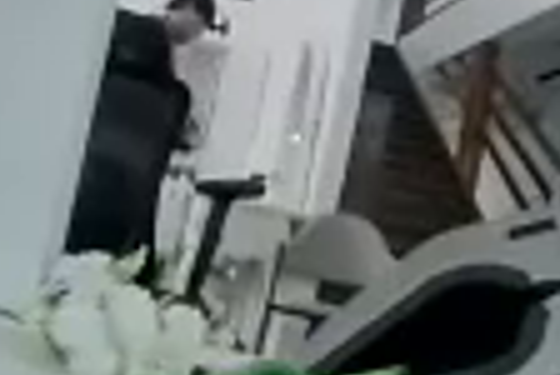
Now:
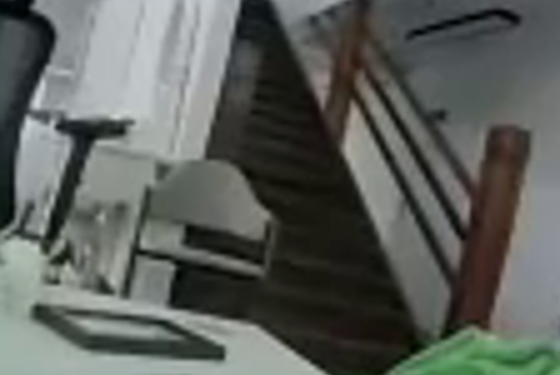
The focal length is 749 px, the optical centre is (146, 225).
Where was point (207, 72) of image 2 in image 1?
[337, 125]
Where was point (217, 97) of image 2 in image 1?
[348, 150]
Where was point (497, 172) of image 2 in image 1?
out of view
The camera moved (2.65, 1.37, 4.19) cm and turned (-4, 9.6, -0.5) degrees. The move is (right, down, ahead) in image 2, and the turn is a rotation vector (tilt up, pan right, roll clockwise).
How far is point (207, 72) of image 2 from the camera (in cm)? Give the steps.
Same point in image 1: (337, 125)
Lens distortion: small
With the camera's turn undone = (337, 125) rotated by (4, -9.6, 0.5) degrees = (210, 76)
Disparity in y = 76 - 72 = 4 px, too small to triangulate
Depth by eye ≈ 305.3 cm
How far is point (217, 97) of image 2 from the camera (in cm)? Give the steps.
Same point in image 1: (348, 150)
Lens distortion: small
With the camera's turn undone = (348, 150) rotated by (4, -9.6, 0.5) degrees = (220, 101)
Disparity in y = 101 - 97 = 4 px, too small to triangulate
Depth by eye ≈ 306.2 cm
